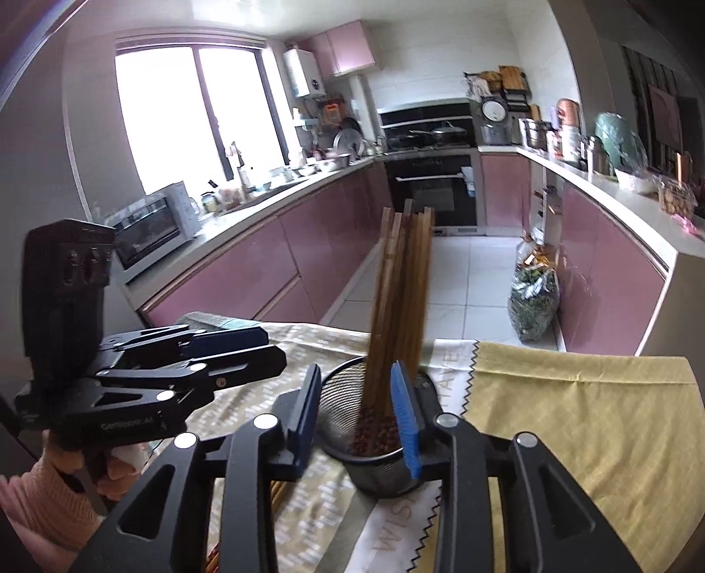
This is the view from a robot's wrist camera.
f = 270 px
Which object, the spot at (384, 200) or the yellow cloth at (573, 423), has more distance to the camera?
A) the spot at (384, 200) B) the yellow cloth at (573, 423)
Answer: A
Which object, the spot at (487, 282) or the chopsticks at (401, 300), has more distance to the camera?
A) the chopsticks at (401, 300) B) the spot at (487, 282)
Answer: B
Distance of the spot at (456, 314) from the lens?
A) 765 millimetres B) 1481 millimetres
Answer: B
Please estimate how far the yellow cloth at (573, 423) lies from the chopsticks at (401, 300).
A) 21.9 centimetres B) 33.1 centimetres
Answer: A
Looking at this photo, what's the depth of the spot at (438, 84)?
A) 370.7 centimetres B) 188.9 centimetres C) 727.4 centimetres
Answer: B
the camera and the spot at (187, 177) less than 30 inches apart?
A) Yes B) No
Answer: B
